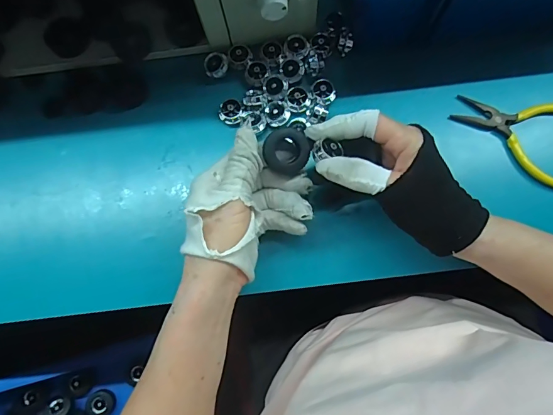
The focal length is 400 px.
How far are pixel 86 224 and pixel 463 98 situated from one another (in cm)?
38.3

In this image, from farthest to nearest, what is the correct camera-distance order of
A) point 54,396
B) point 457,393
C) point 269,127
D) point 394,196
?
point 54,396 → point 269,127 → point 394,196 → point 457,393

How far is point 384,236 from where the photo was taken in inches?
14.55

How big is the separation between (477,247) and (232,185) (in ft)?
0.624

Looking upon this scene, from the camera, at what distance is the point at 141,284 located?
36.1 cm

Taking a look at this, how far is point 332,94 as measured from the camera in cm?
38.9

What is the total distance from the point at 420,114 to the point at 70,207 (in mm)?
349

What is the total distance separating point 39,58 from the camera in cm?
40.1

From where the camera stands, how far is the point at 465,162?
1.280 ft

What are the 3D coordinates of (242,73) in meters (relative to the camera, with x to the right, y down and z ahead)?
(-0.032, -0.131, 0.395)

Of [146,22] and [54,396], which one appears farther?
[54,396]

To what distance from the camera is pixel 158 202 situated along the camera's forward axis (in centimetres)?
38.3

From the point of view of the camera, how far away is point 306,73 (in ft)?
1.284

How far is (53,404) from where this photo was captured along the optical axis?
0.579 m

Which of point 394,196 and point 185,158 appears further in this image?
point 185,158

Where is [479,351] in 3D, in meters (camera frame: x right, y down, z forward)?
(0.147, 0.104, 0.286)

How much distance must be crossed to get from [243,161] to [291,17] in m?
0.169

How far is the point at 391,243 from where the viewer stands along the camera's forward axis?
0.368m

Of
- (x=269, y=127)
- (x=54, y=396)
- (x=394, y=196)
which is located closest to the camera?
(x=394, y=196)

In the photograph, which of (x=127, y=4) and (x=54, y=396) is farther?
(x=54, y=396)

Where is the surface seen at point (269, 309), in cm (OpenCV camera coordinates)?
(-0.8, 12.7, 50.5)

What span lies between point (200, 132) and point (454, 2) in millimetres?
267

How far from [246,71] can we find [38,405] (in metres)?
0.553
